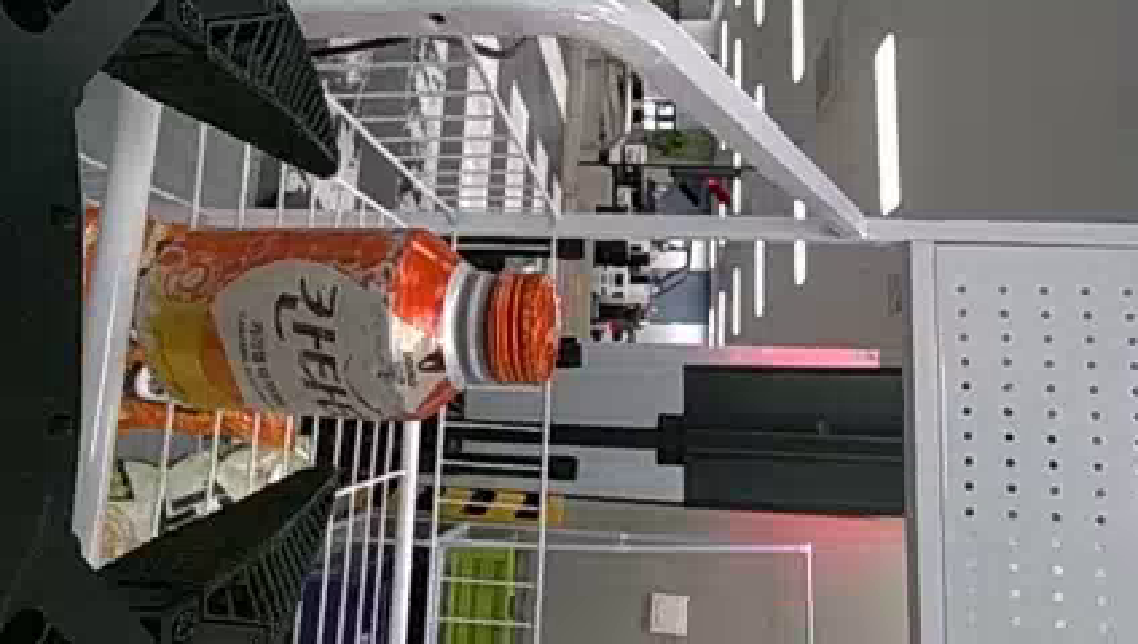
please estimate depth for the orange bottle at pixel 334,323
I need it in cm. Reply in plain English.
Along the camera's viewing axis, the orange bottle at pixel 334,323 is 17.3 cm out.
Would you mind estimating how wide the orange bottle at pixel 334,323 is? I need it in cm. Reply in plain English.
From the image, the width of the orange bottle at pixel 334,323 is estimated at 5.9 cm.
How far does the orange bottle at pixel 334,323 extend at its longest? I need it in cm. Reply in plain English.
Tip to tip, the orange bottle at pixel 334,323 measures about 13.3 cm.
